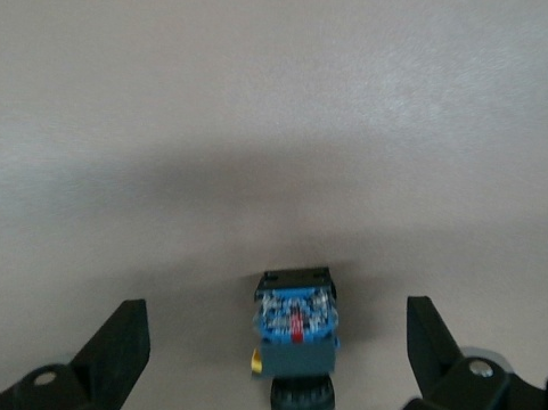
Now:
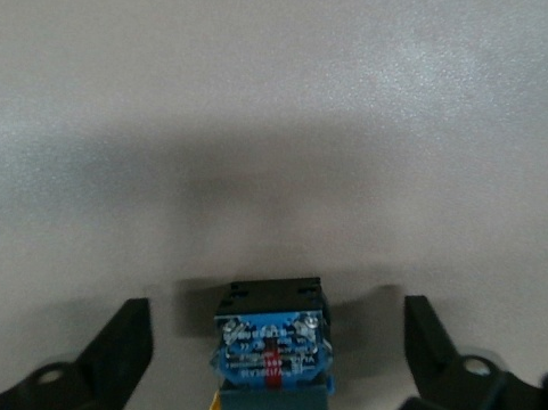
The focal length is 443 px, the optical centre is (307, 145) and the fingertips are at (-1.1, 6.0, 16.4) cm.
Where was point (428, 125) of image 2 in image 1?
[431, 139]
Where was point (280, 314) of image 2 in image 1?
[302, 289]
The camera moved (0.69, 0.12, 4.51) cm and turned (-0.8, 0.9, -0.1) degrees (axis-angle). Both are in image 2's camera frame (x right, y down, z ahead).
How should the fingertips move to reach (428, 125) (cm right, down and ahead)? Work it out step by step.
Match in image 1: (431, 139)
Lens distortion: small
Corrected for the turn = (431, 139) rotated by (0.8, -0.9, 0.1) degrees = (424, 133)
Shift in y = 133 - 125 = 8 px, too small to triangulate
Estimated depth ~ 15.0 cm
Right of the camera = (x - centre x) * depth / focal length = (428 - 307) * 15.0 / 443 = 4.1 cm
Down from the camera = (y - centre y) * depth / focal length = (125 - 145) * 15.0 / 443 = -0.7 cm
Offset = (right, down, depth) - fingertips = (4.1, -0.7, 15.0) - (-1.1, 6.0, 16.4) = (5.2, -6.7, -1.4) cm
Would the fingertips close on that exact spot? no
